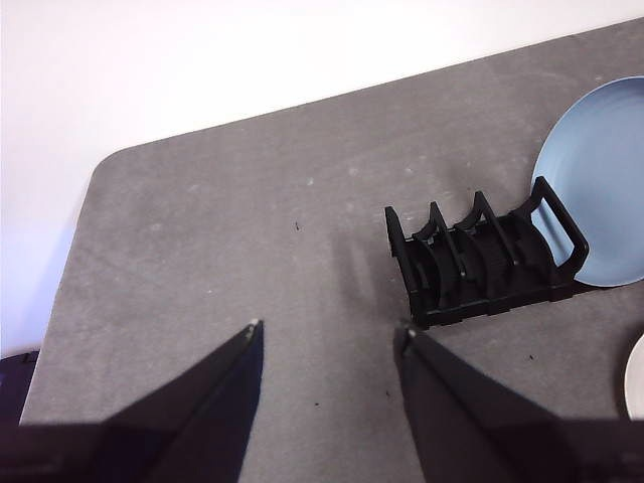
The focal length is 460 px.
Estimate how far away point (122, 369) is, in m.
0.54
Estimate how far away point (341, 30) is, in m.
0.73
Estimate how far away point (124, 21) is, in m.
0.67
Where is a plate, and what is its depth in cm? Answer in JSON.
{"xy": [591, 156], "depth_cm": 50.4}
